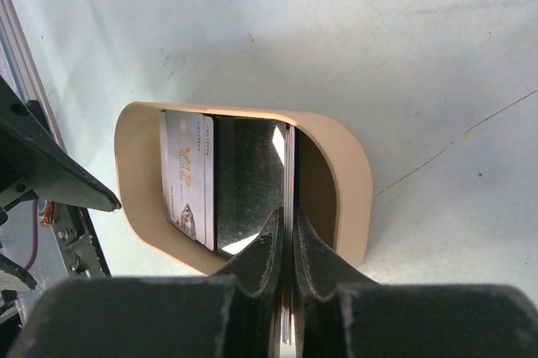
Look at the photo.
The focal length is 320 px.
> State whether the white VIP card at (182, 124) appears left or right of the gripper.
left
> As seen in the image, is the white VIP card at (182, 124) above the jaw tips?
yes
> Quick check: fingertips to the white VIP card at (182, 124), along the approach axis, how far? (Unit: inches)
3.1
